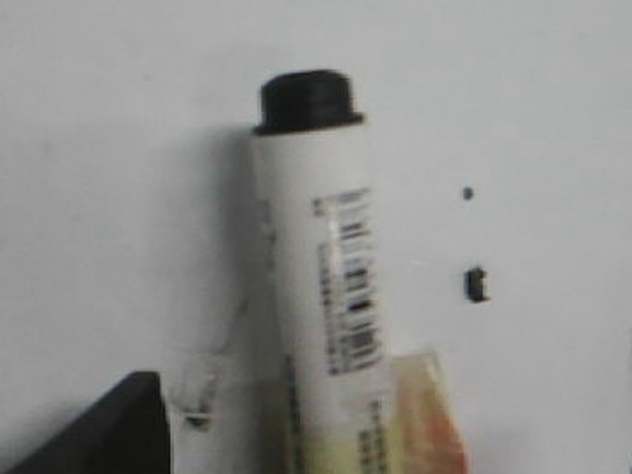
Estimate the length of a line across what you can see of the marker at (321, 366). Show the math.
Real span ~ 1.5 cm
Endpoints: (282, 371), (386, 358)
Span in pixels = sqrt((386 - 282)**2 + (371 - 358)**2) = 105 px
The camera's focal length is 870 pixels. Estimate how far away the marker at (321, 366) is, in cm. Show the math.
Depth = focal length * real span / span in pixels = 870 * 1.5 / 105 = 12.4 cm
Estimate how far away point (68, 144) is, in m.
0.134
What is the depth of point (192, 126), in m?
0.140
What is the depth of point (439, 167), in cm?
15.3
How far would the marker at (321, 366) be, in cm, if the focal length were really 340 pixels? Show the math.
Depth = focal length * real span / span in pixels = 340 * 1.5 / 105 = 4.9 cm
